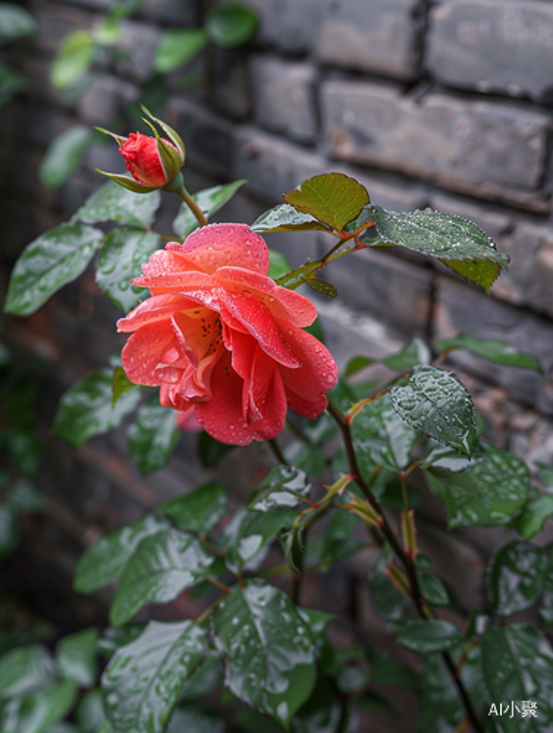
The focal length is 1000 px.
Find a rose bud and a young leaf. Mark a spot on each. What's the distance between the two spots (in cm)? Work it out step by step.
Rose bud: at (148, 157), depth ≈ 37.7 cm
Young leaf: at (443, 242), depth ≈ 33.9 cm
Gap across the image ≈ 11.1 cm
Depth gap = 37.7 - 33.9 = 3.8 cm
Straight-line distance = √(gap across the image² + depth gap²) = √(11.1² + 3.8²) = 11.7 cm
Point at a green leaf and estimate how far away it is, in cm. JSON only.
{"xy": [266, 650], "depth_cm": 44.6}
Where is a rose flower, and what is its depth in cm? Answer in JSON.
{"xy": [226, 339], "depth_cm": 35.1}
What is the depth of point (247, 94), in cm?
66.8
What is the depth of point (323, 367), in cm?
36.3
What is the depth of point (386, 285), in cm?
62.4
